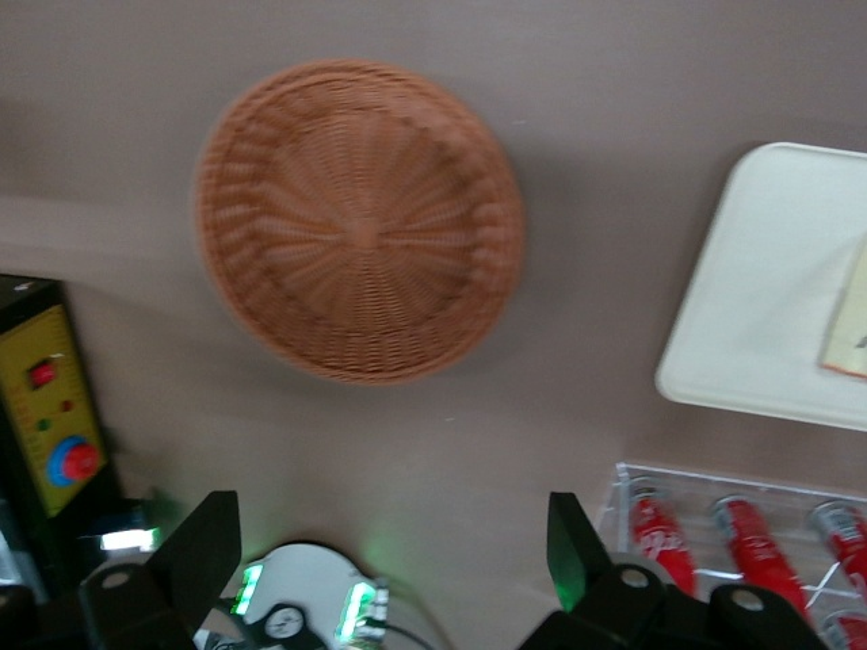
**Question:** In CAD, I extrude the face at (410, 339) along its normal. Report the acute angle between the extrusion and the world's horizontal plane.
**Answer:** 38°

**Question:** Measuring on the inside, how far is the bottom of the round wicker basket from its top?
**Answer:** 4 centimeters

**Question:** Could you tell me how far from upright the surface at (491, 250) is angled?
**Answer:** 35°

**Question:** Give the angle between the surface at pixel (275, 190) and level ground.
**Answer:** 2°

